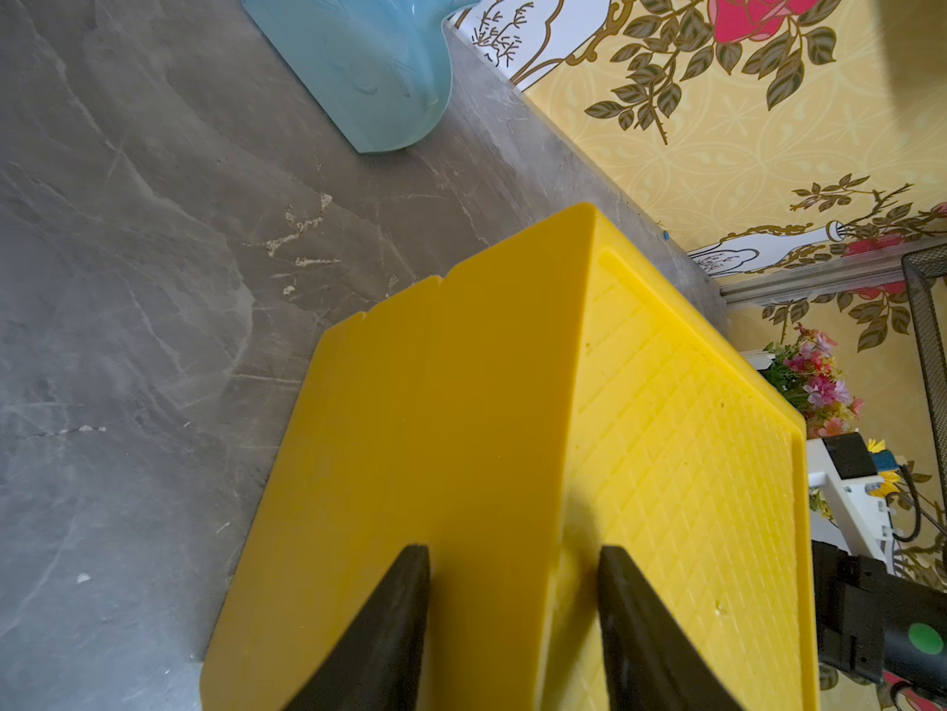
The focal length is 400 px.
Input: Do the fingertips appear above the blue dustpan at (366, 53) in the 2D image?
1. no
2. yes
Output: 1. no
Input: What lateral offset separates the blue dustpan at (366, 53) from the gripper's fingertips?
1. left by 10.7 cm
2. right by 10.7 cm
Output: 1. left by 10.7 cm
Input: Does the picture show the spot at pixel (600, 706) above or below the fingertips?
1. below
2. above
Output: 1. below
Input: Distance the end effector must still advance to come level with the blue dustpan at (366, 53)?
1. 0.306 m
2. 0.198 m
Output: 1. 0.306 m
